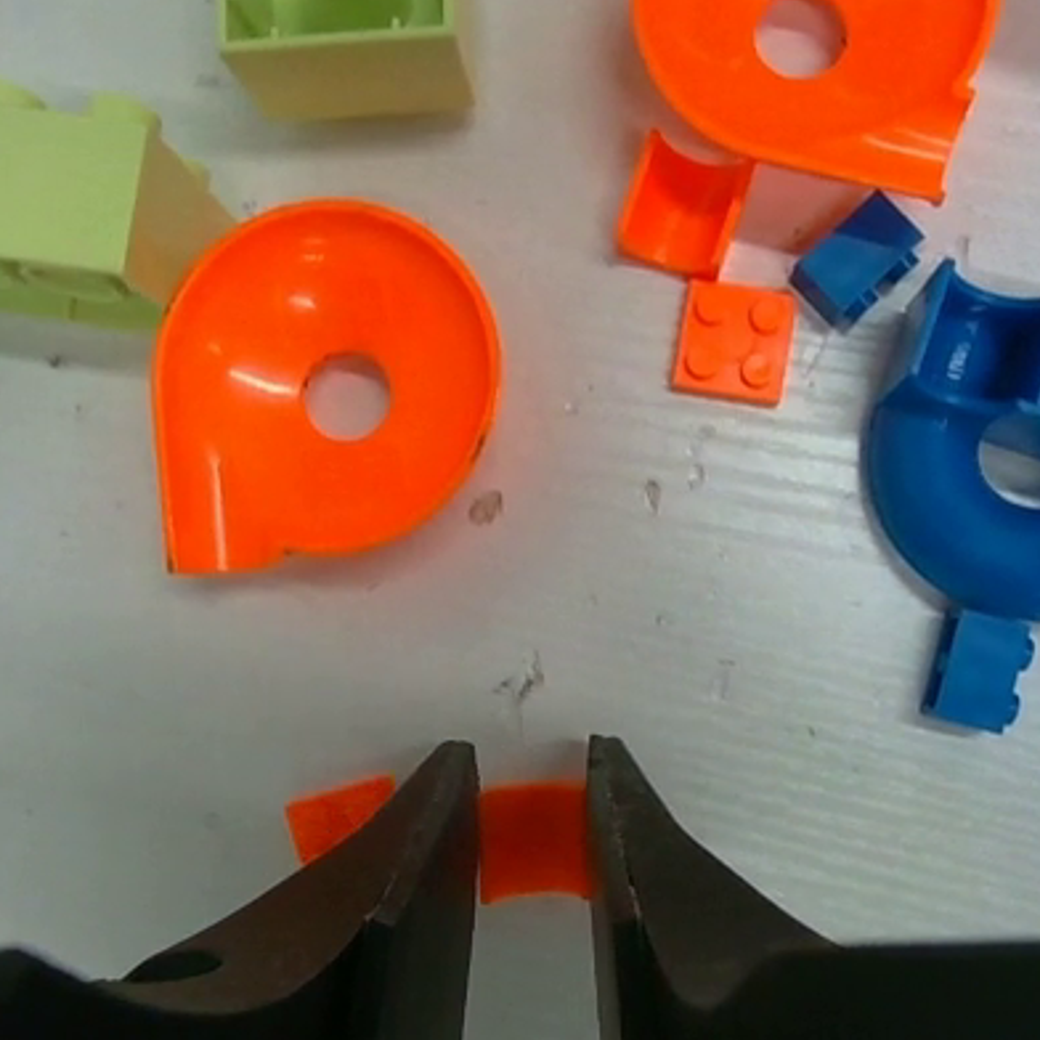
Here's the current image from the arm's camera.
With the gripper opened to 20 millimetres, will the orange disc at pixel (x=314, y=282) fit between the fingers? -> No
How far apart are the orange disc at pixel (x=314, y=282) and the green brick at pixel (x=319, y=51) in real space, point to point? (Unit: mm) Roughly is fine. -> Roughly 29 millimetres
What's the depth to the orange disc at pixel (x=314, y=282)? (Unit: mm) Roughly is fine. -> Roughly 143 millimetres
